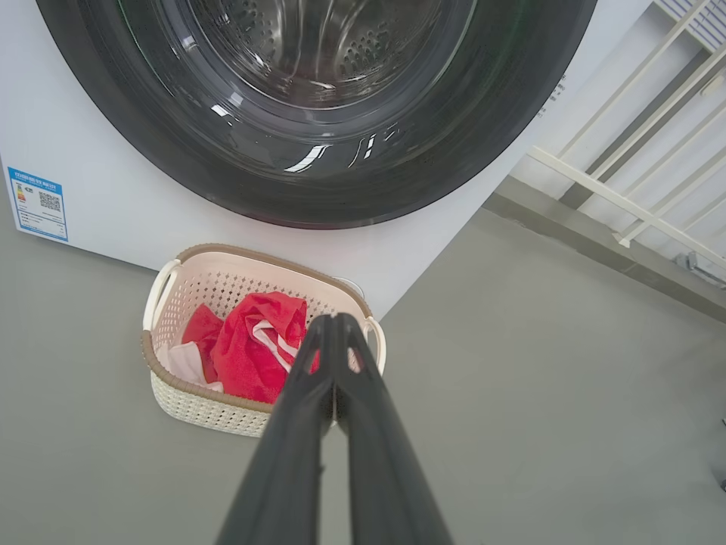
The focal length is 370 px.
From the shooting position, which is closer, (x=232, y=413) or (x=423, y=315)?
(x=232, y=413)

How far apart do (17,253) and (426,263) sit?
64.0 centimetres

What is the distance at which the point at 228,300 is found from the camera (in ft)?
1.92

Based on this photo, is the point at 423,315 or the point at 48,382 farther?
the point at 423,315

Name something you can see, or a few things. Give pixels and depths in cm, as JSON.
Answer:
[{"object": "white barred railing", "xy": [666, 226], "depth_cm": 180.2}]

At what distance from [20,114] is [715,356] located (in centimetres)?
233.6

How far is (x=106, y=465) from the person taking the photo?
1.304ft

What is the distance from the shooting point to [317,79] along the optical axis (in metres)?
0.45

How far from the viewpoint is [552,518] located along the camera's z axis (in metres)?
0.66

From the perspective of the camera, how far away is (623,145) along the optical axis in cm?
162.6

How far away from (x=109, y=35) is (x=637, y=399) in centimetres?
140.5

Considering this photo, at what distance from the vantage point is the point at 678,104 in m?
1.50

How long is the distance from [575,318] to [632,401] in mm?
290

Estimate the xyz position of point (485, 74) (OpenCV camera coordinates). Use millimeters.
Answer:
(121, -195, 382)

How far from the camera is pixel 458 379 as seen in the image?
2.589 ft

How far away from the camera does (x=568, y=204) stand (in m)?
1.86

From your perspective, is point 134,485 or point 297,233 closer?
point 134,485

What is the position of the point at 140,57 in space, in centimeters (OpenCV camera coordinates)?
(-22.2, -21.5, 35.5)
